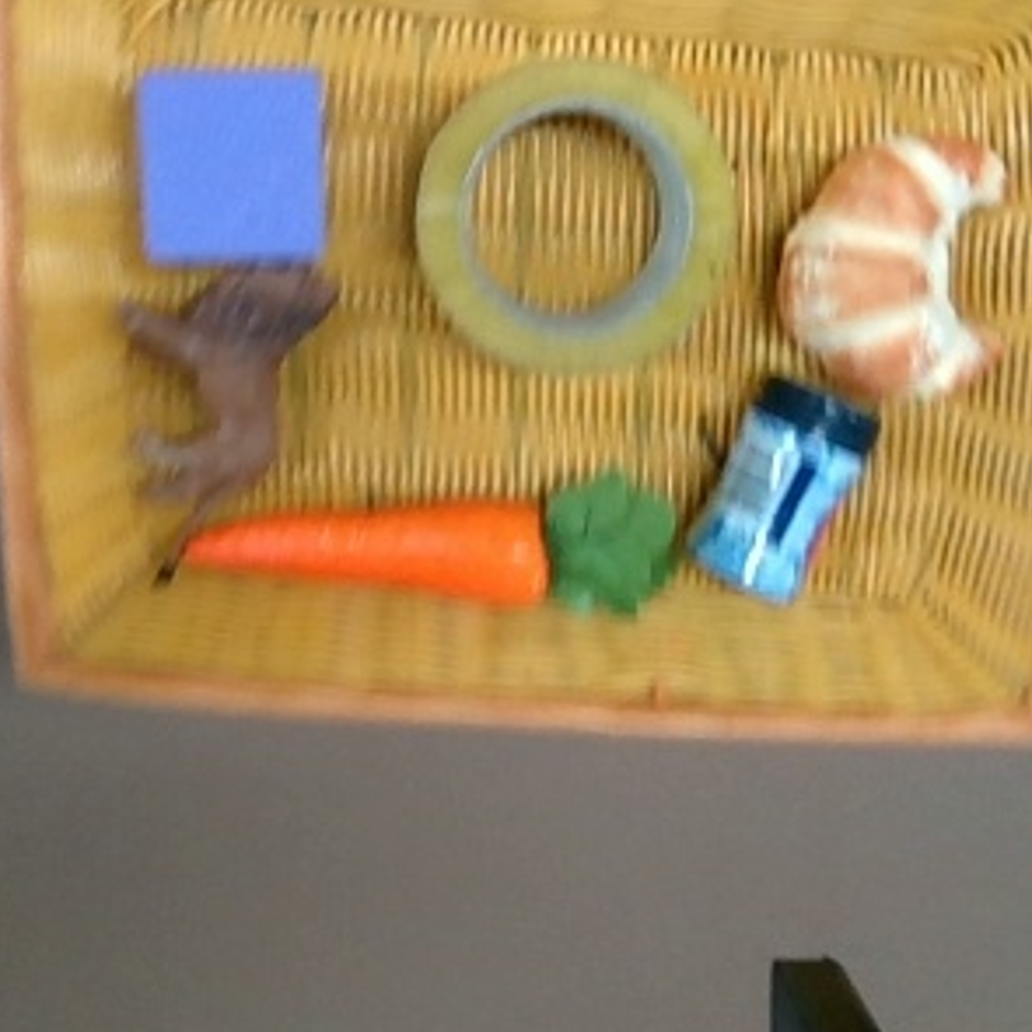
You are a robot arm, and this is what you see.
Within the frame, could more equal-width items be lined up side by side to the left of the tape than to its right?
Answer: yes
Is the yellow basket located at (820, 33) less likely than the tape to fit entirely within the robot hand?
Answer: yes
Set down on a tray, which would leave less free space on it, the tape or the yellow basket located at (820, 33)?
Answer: the yellow basket
